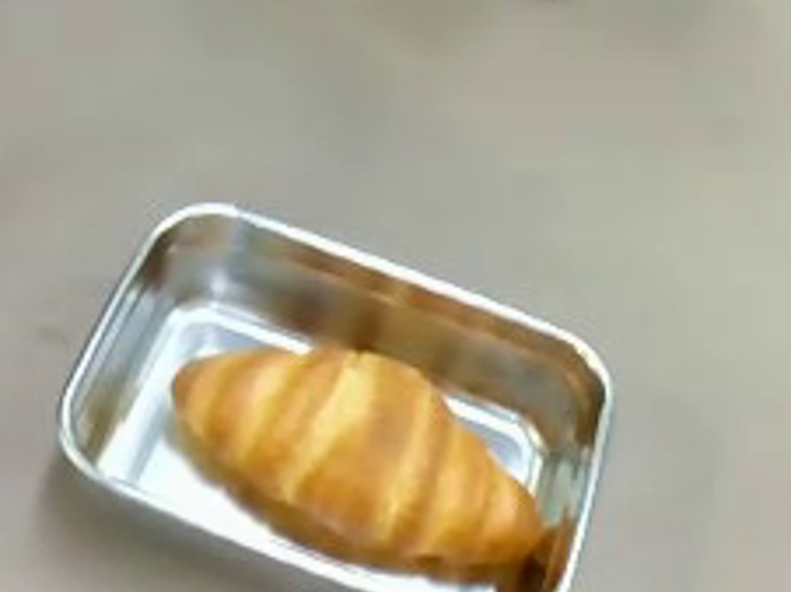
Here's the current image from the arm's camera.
the tray at [222, 281]_width = 12 centimeters
the tray at [222, 281] maximum length = 19 centimeters
the tray at [222, 281] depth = 50 centimeters
